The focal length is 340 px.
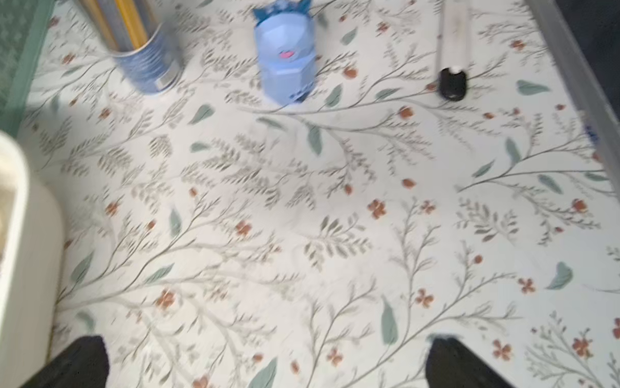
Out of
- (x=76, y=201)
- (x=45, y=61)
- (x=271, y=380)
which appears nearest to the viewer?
(x=271, y=380)

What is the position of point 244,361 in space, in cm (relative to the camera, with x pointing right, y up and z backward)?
(-5.7, -12.8, -29.6)

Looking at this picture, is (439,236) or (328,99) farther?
(328,99)

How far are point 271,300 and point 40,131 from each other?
1.065 ft

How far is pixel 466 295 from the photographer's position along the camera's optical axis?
31.7 cm

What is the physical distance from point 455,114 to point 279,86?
186 mm

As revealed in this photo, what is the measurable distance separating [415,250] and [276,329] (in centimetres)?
13.9

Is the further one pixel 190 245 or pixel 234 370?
pixel 190 245

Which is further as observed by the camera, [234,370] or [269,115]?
[269,115]

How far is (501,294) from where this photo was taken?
317mm

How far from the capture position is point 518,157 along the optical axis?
35.8cm

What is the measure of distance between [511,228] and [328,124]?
189 mm

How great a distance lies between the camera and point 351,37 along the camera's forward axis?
411 mm

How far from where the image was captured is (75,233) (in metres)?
0.327

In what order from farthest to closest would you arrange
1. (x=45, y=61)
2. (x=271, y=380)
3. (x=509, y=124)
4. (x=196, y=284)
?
(x=45, y=61)
(x=509, y=124)
(x=196, y=284)
(x=271, y=380)

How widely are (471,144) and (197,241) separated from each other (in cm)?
28.6

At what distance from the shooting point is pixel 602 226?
337 mm

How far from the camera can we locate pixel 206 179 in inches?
13.73

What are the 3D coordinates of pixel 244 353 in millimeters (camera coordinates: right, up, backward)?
(-57, -123, -298)

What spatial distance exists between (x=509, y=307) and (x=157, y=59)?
0.392 m

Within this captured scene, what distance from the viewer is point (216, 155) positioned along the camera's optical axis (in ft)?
1.174

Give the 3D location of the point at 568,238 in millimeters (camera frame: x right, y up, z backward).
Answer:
(221, -33, -333)

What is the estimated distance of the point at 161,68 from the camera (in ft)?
1.161
